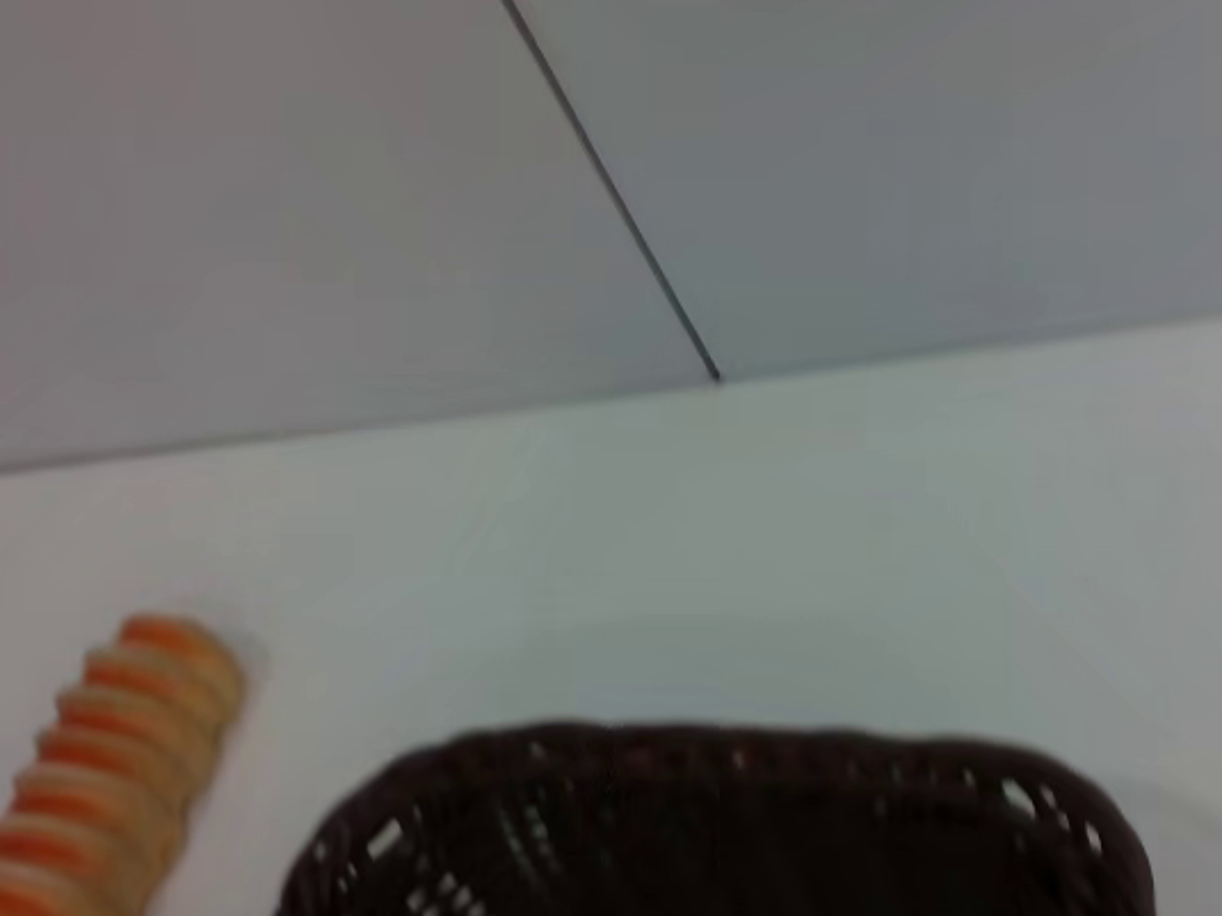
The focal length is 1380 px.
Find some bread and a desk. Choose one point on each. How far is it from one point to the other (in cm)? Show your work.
Bread: pixel (103, 791), depth ≈ 45.3 cm
Desk: pixel (901, 540), depth ≈ 44.4 cm
Offset across the image ≈ 27.1 cm
Depth offset = 45.3 - 44.4 = 0.9 cm
Total distance = √(offset across the image² + depth offset²) = √(27.1² + 0.9²) = 27.1 cm
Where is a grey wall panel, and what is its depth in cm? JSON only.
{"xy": [971, 151], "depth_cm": 41.4}
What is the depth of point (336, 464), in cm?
57.7
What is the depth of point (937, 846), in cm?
30.3
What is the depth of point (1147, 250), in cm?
43.4
